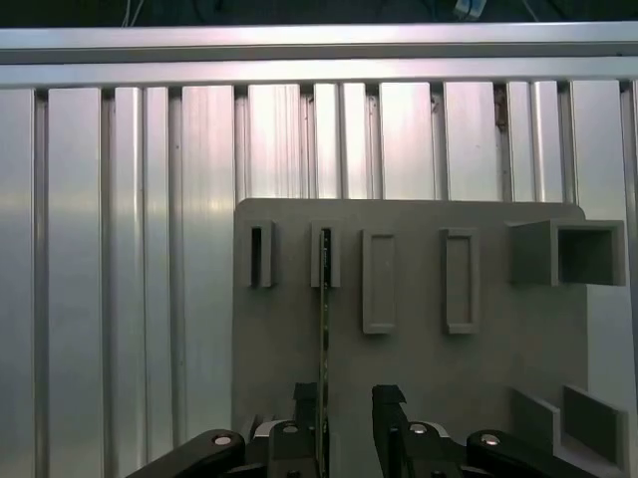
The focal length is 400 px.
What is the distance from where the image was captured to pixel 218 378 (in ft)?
0.75

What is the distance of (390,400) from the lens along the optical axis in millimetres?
140

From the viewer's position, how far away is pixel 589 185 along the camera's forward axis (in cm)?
24.0

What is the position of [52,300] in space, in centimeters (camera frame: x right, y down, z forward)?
(-15.6, 3.3, 22.9)

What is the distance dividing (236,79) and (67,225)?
0.13 meters

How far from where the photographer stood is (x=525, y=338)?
0.23 metres

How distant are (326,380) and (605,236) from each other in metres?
0.16

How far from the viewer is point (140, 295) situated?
23.2 cm

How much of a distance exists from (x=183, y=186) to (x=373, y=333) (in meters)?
0.14

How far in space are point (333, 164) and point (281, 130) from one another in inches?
1.46

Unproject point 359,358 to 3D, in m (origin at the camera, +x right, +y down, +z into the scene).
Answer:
(0.024, 0.065, 0.225)

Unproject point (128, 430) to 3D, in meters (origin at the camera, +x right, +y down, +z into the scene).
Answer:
(-0.110, 0.109, 0.228)

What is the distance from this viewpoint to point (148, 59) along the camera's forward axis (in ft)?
0.78

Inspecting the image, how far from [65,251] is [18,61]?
0.12m

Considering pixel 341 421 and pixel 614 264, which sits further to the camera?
pixel 341 421

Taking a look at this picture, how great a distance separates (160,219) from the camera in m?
0.23

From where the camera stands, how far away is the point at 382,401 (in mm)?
141

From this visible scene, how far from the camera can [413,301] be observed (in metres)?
0.23

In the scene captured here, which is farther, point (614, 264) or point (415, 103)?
point (415, 103)

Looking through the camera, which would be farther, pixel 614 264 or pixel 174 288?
pixel 174 288

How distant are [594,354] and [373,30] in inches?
9.36
